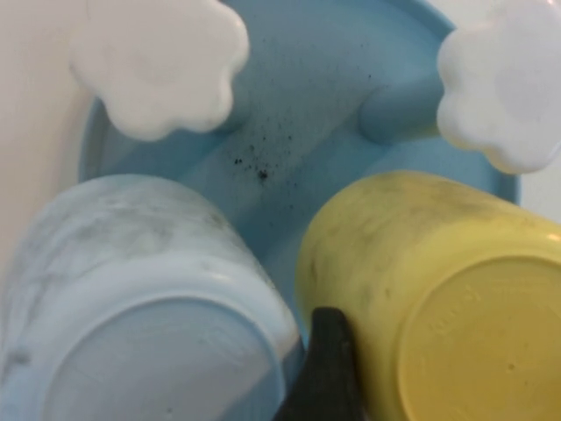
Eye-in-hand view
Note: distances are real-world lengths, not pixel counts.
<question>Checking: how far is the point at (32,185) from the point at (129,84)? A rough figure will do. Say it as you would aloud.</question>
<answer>One hundred eighty-two millimetres</answer>
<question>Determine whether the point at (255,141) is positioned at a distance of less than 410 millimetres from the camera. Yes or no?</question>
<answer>Yes</answer>
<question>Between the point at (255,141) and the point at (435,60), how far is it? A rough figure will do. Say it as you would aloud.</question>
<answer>Ninety-two millimetres</answer>
